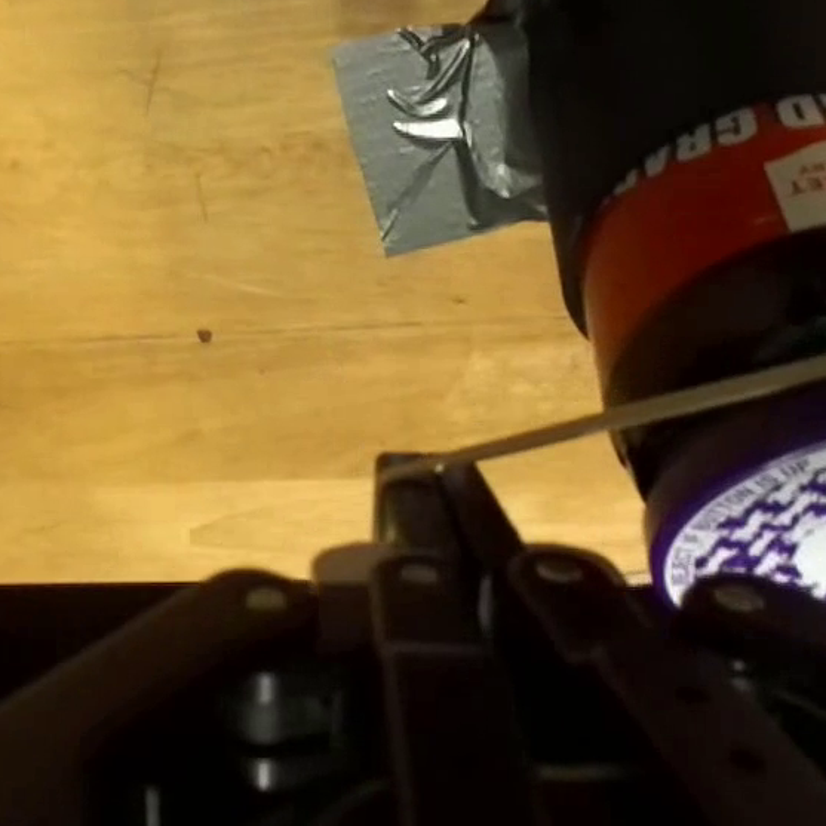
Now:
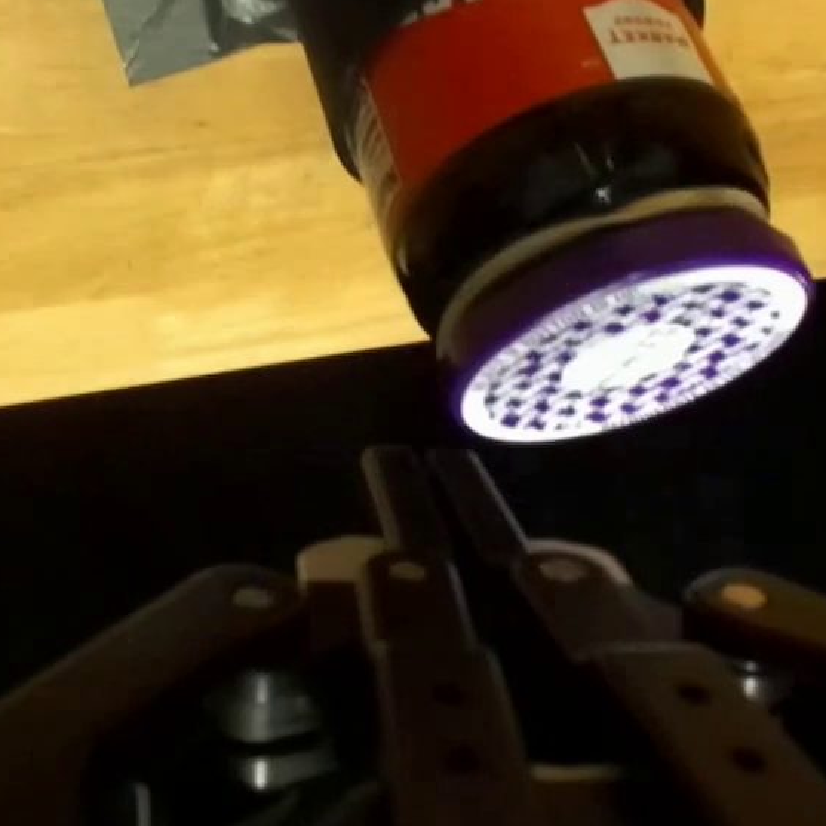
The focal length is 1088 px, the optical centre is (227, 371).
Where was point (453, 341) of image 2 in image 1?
[657, 492]
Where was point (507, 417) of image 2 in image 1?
hidden
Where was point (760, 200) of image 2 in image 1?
out of view
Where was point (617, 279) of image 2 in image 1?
out of view
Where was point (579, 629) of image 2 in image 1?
on the gripper
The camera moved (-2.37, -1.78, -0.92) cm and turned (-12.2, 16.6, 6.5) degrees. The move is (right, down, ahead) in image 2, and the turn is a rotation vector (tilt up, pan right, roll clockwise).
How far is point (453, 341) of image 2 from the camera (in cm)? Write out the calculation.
In image 1: (657, 492)
Lens distortion: small
With the camera's turn undone = (657, 492) rotated by (12.2, -16.6, -6.5) degrees = (319, 229)
Parallax in x = 319 − 453 = -134 px
Pixels from centre = 319 − 227 = 92 px
Depth = (focal length × move right − pixels from centre × move ahead) / parallax = (1088 × (-2.37) − 92 × (-0.92)) / (-134) = (-2578.56 − (-84.64)) / (-134) = -2493.92 / (-134) = 18.6 cm
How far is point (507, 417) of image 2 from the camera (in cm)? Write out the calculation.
In image 1: hidden, so can't triangulate
Depth ≈ 20.6 cm
